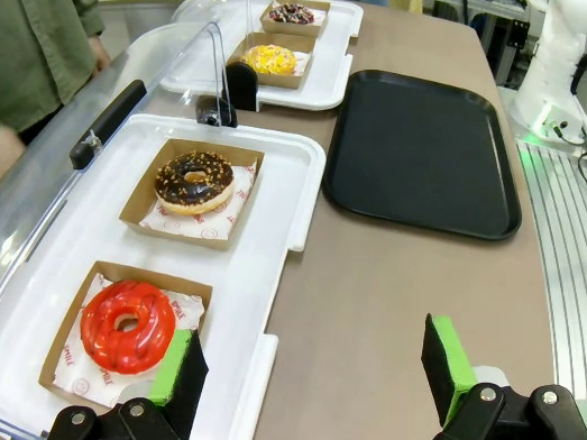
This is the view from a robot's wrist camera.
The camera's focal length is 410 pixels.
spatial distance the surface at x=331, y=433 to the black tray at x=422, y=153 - 40 centimeters
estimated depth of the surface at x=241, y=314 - 38 centimeters
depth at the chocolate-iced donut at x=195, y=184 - 45 centimeters
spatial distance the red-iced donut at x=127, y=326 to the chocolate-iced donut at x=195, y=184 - 18 centimeters
